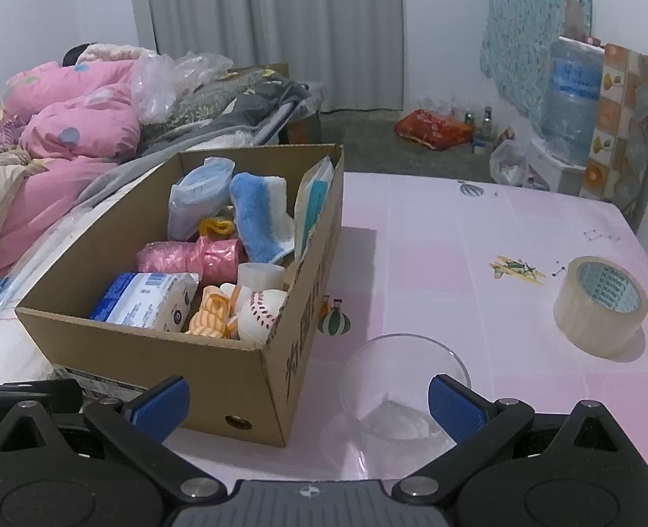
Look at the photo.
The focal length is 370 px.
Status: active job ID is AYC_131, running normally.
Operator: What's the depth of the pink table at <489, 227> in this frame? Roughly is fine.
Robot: 18 in
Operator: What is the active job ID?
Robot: AYC_131
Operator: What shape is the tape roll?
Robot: Round
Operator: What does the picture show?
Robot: A robot gripper faces a pink table holding a cardboard box of assorted items, a clear plastic cup and a roll of tape, with a bed and a water jug behind.
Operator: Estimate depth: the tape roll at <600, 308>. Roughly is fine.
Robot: 10 in
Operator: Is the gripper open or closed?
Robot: The gripper is open.
